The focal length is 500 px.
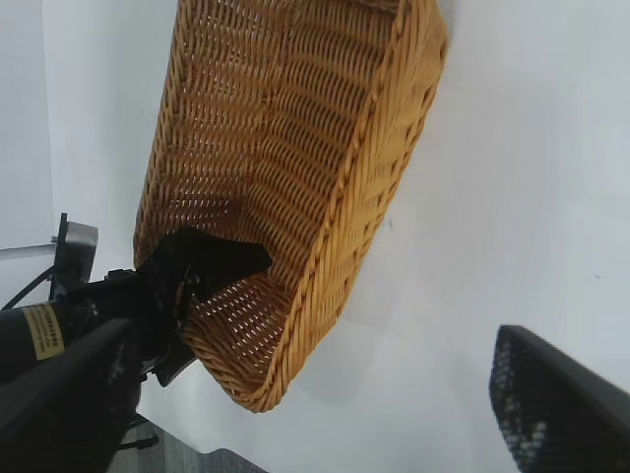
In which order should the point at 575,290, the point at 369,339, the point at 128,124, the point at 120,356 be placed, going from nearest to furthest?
the point at 120,356
the point at 575,290
the point at 369,339
the point at 128,124

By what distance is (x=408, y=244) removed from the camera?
1.044 ft

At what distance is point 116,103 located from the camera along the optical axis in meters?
0.55

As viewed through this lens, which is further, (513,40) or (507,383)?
(513,40)

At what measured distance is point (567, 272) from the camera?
25.9 cm

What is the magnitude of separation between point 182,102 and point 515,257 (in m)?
0.23

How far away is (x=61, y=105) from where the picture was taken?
0.63 m

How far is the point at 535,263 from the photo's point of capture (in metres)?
0.27

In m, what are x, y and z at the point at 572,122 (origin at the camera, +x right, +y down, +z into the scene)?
(0.127, -0.052, 0.255)

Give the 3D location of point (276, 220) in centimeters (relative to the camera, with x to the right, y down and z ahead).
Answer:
(-3.2, -0.4, 38.4)

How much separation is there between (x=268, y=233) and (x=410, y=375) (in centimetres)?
14.9

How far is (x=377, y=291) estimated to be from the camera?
33.4 cm

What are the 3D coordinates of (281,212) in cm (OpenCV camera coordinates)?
(-2.8, -1.0, 38.1)

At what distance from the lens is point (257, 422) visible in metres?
0.42

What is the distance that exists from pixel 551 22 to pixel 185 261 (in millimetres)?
245

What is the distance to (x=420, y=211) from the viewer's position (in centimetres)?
31.1

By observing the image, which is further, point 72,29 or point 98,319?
point 72,29

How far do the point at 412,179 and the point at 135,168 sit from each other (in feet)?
1.07

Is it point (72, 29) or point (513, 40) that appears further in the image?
point (72, 29)

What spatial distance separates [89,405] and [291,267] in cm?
28.0

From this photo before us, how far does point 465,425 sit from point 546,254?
0.11m

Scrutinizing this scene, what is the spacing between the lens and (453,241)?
11.75 inches

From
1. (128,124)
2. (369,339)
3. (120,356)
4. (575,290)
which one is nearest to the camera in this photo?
(120,356)
